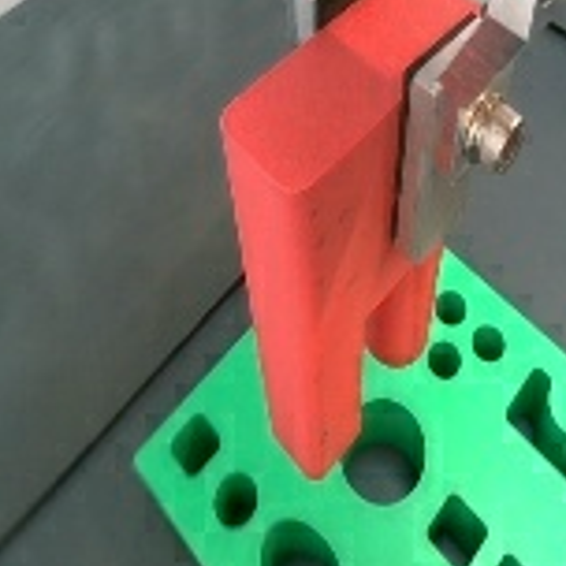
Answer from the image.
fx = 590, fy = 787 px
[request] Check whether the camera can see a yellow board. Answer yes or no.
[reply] No
[request] Roughly how far is the spot at (83, 243) from the tall bright-red square-circle peg at (333, 247) in the actual scene? In inches, please. If something is missing from the image, reply "skip".
[reply] 13.2 inches
